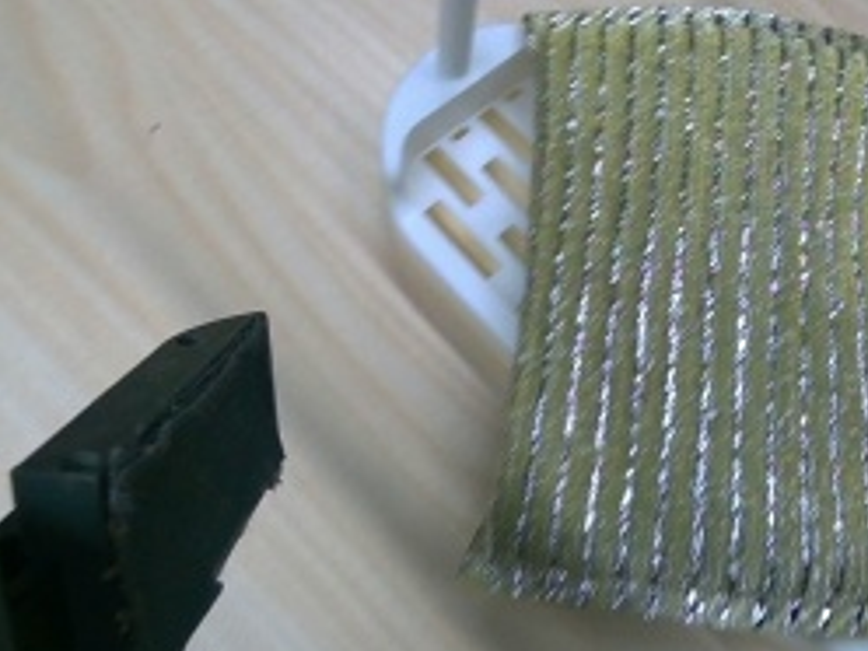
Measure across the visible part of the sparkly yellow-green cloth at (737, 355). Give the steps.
True size ≈ 12.3 cm
Edge pixels: (708, 624), (775, 19)
Size in the image = √((775 - 708)² + (624 - 19)²) = 609 px
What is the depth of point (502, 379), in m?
0.182
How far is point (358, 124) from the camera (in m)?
0.199
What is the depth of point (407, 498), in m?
0.171
